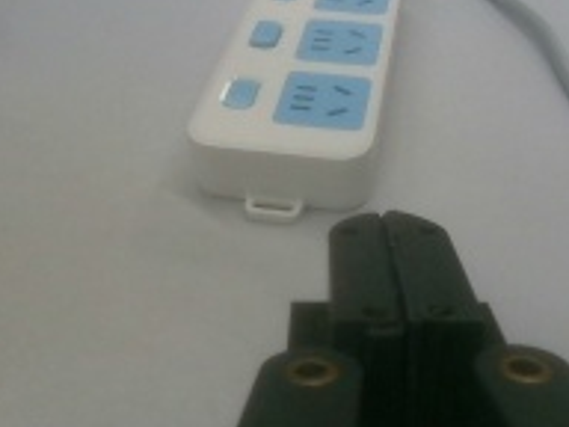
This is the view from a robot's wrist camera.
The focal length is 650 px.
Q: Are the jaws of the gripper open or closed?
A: The gripper is closed, with its two fingers pressed together.
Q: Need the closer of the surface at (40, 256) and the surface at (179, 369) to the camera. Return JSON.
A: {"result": "surface at (179, 369)"}
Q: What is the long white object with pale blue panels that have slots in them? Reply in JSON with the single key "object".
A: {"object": "power strip"}
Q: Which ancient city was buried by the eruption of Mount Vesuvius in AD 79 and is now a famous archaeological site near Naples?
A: The city was Pompeii.
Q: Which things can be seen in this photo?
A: A white and blue power strip, part of a grey cord and a dark gripper are on or above a pale surface.
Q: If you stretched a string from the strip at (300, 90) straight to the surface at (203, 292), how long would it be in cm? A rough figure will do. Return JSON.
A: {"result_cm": 9}
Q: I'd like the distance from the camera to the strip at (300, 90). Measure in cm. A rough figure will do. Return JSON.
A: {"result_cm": 26}
